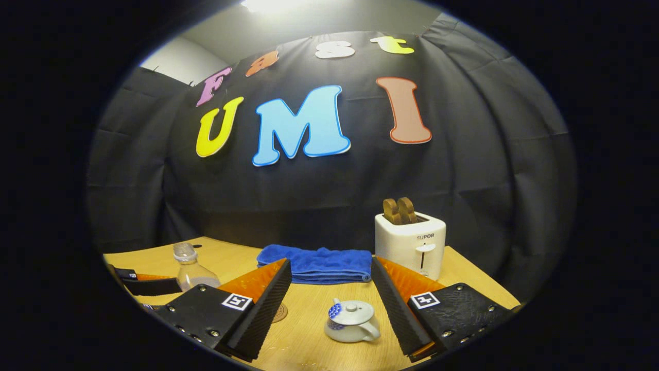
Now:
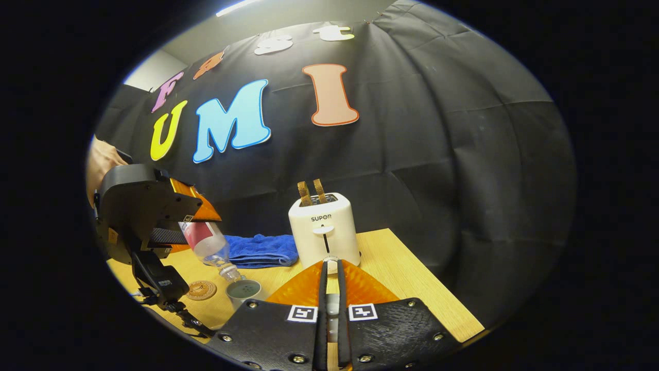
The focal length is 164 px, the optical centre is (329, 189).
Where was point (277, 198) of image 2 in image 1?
[350, 212]
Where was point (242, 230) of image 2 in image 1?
[303, 242]
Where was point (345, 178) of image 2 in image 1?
[417, 196]
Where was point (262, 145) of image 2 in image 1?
[338, 155]
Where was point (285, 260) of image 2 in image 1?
[368, 277]
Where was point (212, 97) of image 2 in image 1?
[276, 97]
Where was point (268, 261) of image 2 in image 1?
[343, 277]
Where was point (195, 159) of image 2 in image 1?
[256, 162]
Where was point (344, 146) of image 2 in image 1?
[418, 164]
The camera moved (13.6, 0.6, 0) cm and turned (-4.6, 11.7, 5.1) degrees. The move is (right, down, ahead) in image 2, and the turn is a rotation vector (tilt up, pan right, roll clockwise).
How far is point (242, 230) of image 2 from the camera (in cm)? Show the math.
Match in image 1: (303, 242)
Lens distortion: too large to triangulate
Depth by eye ≈ 51.9 cm
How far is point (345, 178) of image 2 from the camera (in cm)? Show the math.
Match in image 1: (417, 196)
Lens distortion: too large to triangulate
Depth by eye ≈ 52.6 cm
